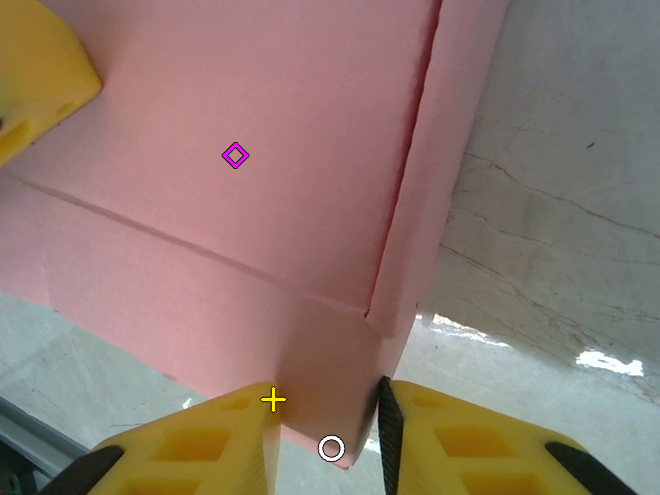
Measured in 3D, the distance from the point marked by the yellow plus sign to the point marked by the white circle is 21 mm.
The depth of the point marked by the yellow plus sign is 83 mm.
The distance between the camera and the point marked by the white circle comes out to 93 mm.
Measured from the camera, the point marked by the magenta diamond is 85 mm away.
